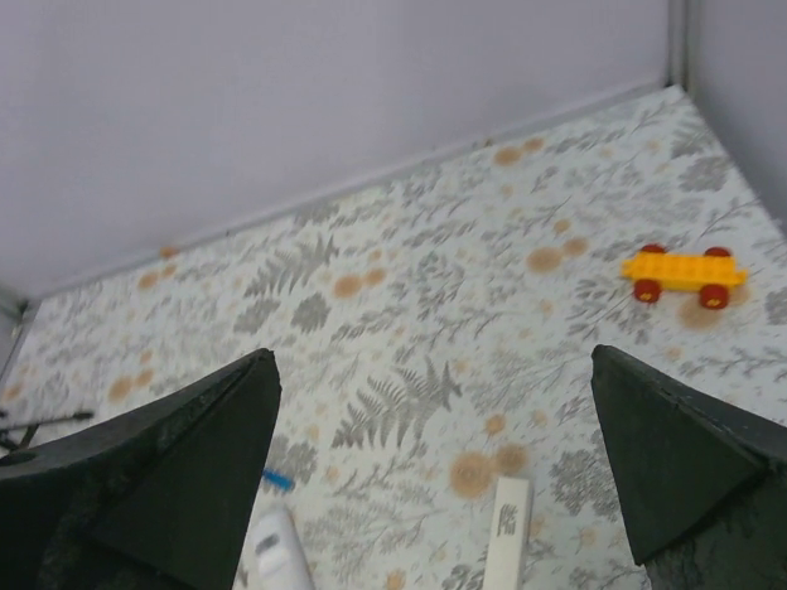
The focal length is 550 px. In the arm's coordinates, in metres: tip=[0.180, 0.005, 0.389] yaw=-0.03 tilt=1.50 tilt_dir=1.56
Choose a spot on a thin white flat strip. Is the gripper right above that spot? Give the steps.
Thin white flat strip: pixel (507, 533)
Spot straight below the gripper: (585, 577)
Offset right in the image ≈ -0.058 m
Offset up in the image ≈ 0.033 m
Image right, in the arm's axes = (cos(yaw), sin(yaw)) = (cos(-0.03), sin(-0.03)) = (1.000, -0.030)
Image up, in the arm's axes = (-sin(yaw), cos(yaw)) = (0.030, 1.000)
Move = offset right · image right + offset up · image up = -0.058 · (1.000, -0.030) + 0.033 · (0.030, 1.000) = (-0.057, 0.035) m
New position = tip + move = (0.180, 0.005) + (-0.057, 0.035) = (0.123, 0.040) m
Distance to move = √((-0.057)² + 0.035²) = 0.067 m
Lined up (within 0.02 m)? 0.067 ≥ 0.02, so no
